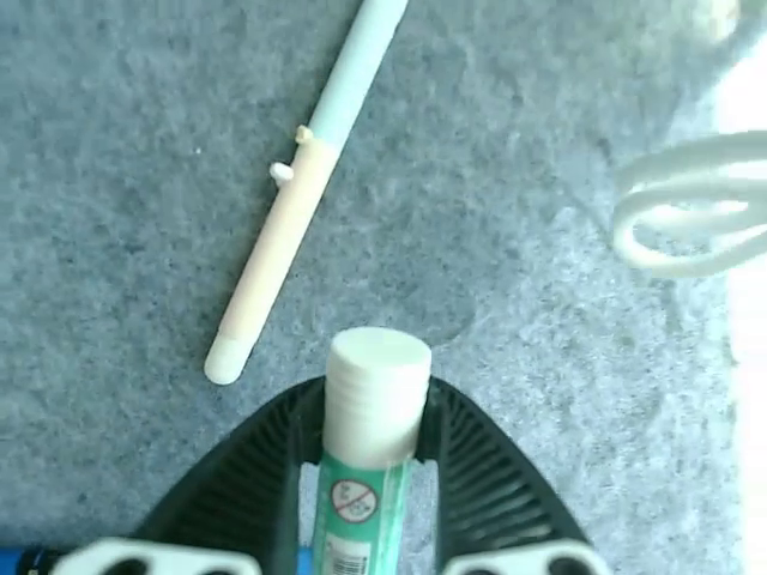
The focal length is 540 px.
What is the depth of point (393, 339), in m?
0.12
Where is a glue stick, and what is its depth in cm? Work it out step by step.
Position in the image: (378, 359)
Edge pixels: (323, 449), (412, 456)
Size in pixels = sqrt((412 - 323)^2 + (456 - 449)^2) = 89 px
True size ≈ 1.9 cm
Depth = focal length * true size / size in pixels = 540 * 1.9 / 89 = 11.5 cm
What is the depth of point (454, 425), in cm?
10.9
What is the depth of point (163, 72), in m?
0.16
